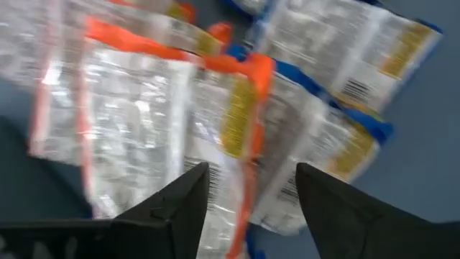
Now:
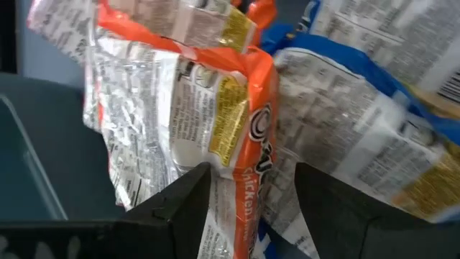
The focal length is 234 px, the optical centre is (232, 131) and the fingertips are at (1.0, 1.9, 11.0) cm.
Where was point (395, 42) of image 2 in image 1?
[312, 61]
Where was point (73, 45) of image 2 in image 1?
[15, 69]
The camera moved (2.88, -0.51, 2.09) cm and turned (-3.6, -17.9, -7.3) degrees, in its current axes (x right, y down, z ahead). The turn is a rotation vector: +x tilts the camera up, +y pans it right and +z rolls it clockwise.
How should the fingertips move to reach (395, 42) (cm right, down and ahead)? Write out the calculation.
In image 1: (312, 61)
Lens distortion: small
With the camera's turn undone = (312, 61) rotated by (3.6, 17.9, 7.3) degrees = (422, 48)
Parallax in x = 422 - 395 = 27 px
Pixels from centre = 422 - 232 = 190 px
Depth = (focal length × move right - pixels from centre × move ahead) / parallax = (234 × 2.88 - 190 × 2.09) / 27 = (673.92 - 397.1) / 27 = 276.82 / 27 = 10.3 cm
Right of the camera = (x - centre x) × depth / focal length = (395 - 232) × 10.3 / 234 = 7.2 cm
Down from the camera = (y - centre y) × depth / focal length = (42 - 131) × 10.3 / 234 = -3.9 cm
From the fingertips = (right, down, depth) - fingertips = (7.2, -3.9, 10.3) - (1.0, 1.9, 11.0) = (6.2, -5.8, -0.7) cm
Would closing now pinch that exact spot? no
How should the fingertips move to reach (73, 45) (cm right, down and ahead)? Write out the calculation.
In image 1: (15, 69)
Lens distortion: small
With the camera's turn undone = (15, 69) rotated by (3.6, 17.9, 7.3) degrees = (129, 48)
Parallax in x = 129 - 73 = 56 px
Pixels from centre = 129 - 232 = -103 px
Depth = (focal length × move right - pixels from centre × move ahead) / parallax = (234 × 2.88 - (-103) × 2.09) / 56 = (673.92 - (-215.27)) / 56 = 889.19 / 56 = 15.9 cm
Right of the camera = (x - centre x) × depth / focal length = (73 - 232) × 15.9 / 234 = -10.8 cm
Down from the camera = (y - centre y) × depth / focal length = (45 - 131) × 15.9 / 234 = -5.8 cm
From the fingertips = (right, down, depth) - fingertips = (-10.8, -5.8, 15.9) - (1.0, 1.9, 11.0) = (-11.8, -7.7, 4.9) cm
Would closing now pinch that exact spot? no
